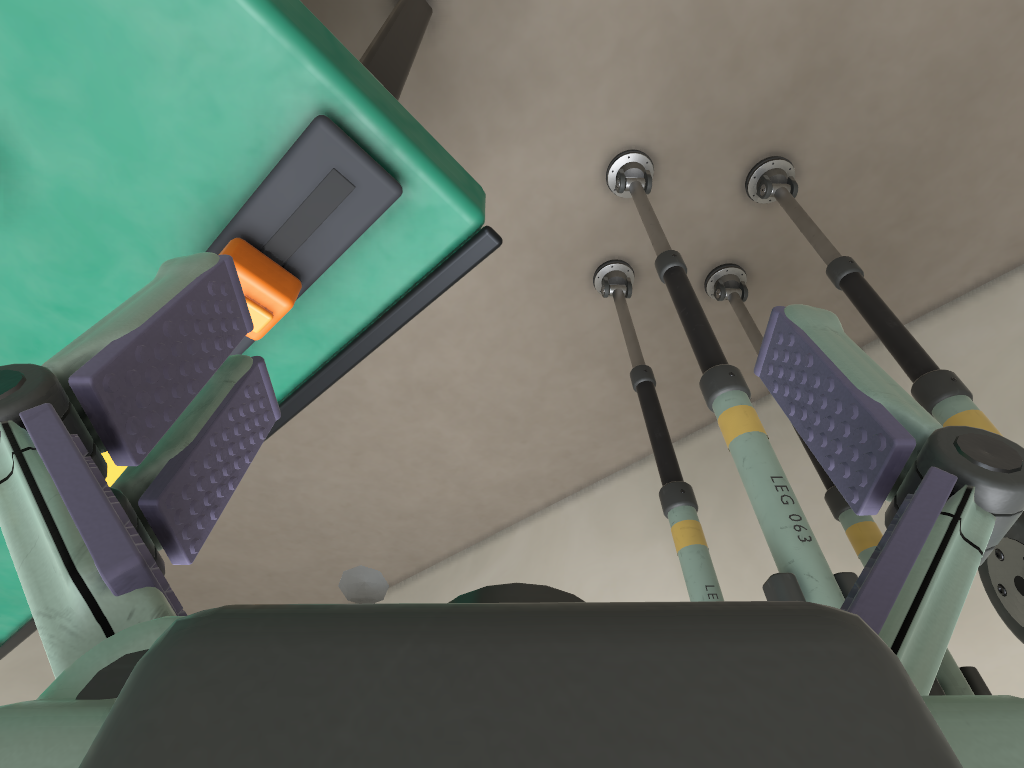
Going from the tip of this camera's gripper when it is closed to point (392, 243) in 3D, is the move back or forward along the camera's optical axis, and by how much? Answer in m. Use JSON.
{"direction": "forward", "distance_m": 0.291}

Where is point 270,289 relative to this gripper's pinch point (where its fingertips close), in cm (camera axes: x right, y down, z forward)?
(-16.8, -5.5, 25.0)

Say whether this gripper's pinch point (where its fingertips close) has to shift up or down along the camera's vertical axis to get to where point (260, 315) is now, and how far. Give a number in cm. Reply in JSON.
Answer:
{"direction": "up", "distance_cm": 3.7}

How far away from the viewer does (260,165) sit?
380 mm

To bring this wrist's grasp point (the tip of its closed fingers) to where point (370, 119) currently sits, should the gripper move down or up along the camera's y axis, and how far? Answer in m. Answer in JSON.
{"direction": "up", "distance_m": 0.164}

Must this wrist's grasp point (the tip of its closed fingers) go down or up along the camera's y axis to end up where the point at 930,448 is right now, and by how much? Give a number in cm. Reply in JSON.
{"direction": "down", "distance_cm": 2.1}

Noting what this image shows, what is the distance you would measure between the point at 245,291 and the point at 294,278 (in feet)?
0.12

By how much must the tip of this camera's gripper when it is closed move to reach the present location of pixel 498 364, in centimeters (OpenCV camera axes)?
(-3.7, -4.3, 137.1)

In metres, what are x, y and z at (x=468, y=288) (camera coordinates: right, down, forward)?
(-0.105, -0.231, 1.331)

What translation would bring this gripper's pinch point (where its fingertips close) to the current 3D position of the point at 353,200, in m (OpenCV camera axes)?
(-0.109, -0.115, 0.246)

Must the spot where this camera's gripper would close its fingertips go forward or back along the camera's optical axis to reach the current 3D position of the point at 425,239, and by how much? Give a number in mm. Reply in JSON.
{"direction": "forward", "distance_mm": 289}

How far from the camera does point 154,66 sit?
336 mm

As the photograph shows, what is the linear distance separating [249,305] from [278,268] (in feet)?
0.12

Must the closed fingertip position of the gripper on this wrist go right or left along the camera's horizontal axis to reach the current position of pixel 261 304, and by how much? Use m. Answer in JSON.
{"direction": "left", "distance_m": 0.176}

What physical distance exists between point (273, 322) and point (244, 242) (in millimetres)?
58

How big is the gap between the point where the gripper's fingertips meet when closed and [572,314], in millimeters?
1280

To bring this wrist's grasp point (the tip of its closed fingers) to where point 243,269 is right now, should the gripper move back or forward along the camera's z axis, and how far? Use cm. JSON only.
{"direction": "forward", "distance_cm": 23.9}

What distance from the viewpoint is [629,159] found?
1.10 m

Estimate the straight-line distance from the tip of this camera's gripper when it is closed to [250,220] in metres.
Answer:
0.33

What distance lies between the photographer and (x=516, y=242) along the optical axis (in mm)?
1248
